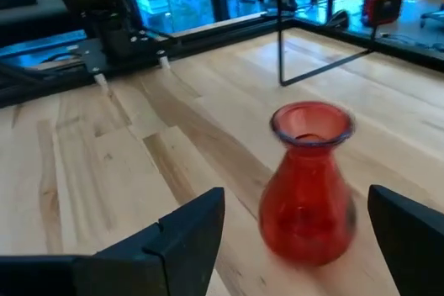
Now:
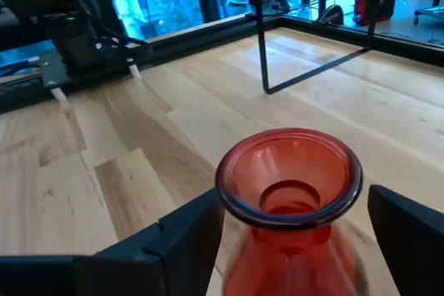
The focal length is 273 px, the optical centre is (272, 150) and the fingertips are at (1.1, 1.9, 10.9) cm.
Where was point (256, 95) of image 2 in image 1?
[271, 87]
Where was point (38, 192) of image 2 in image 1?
[99, 157]
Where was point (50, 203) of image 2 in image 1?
[111, 165]
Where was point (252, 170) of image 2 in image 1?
[289, 126]
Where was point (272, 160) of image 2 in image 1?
[301, 121]
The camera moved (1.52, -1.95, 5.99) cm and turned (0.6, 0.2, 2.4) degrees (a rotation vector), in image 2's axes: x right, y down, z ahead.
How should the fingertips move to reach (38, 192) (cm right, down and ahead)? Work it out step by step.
In image 1: (99, 157)
Lens distortion: small
With the camera's turn undone = (99, 157) rotated by (-0.6, -0.2, -2.4) degrees = (98, 167)
Shift in x = 98 - 38 = 60 px
Pixels from centre = 98 - 272 = -174 px
Depth = (focal length × move right - pixels from centre × move ahead) / shift = (273 × 1.52 - (-174) × 5.99) / 60 = (414.96 - (-1042.26)) / 60 = 1457.22 / 60 = 24.3 cm
Right of the camera ≈ -21.2 cm
Down from the camera ≈ 3.8 cm
From the fingertips = (right, down, depth) - fingertips = (-21.2, 3.8, 24.3) - (1.1, 1.9, 10.9) = (-22.3, 1.9, 13.4) cm
Is that point where the fingertips would close? no
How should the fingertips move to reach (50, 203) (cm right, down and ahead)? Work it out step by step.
In image 1: (111, 165)
Lens distortion: small
With the camera's turn undone = (111, 165) rotated by (-0.6, -0.2, -2.4) degrees = (110, 175)
Shift in x = 110 - 50 = 60 px
Pixels from centre = 110 - 272 = -162 px
Depth = (focal length × move right - pixels from centre × move ahead) / shift = (273 × 1.52 - (-162) × 5.99) / 60 = (414.96 - (-970.38)) / 60 = 1385.34 / 60 = 23.1 cm
Right of the camera ≈ -19.1 cm
Down from the camera ≈ 4.5 cm
From the fingertips = (right, down, depth) - fingertips = (-19.1, 4.5, 23.1) - (1.1, 1.9, 10.9) = (-20.2, 2.6, 12.2) cm
Is that point where the fingertips would close? no
